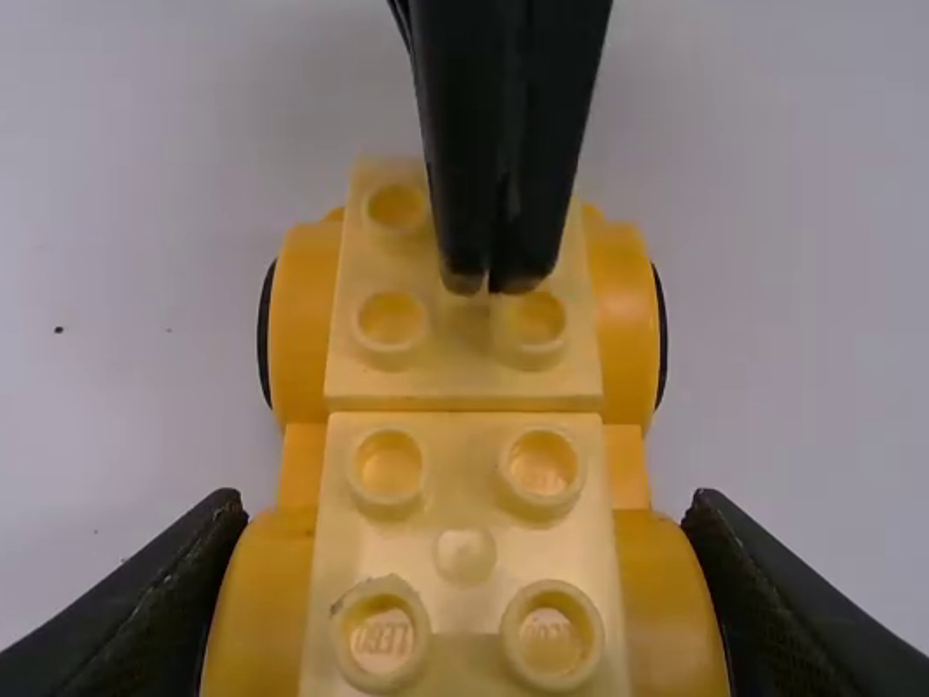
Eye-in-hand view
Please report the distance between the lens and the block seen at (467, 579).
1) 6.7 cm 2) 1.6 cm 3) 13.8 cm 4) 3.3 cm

1

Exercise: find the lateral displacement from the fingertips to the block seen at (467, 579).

Right: 0.1 cm.

